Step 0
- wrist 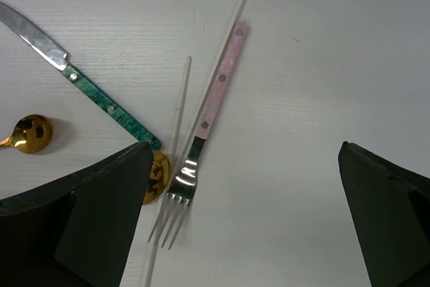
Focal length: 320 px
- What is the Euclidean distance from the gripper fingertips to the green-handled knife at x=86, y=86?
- 0.21 m
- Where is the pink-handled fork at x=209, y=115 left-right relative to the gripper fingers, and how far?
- left: 0.03 m
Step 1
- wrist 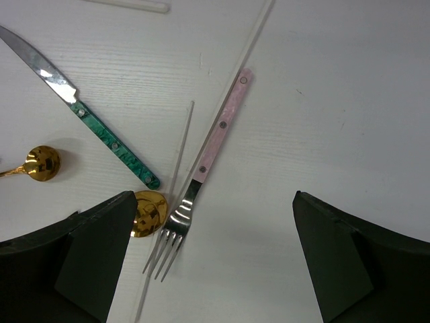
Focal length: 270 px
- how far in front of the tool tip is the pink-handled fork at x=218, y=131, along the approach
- 0.10 m
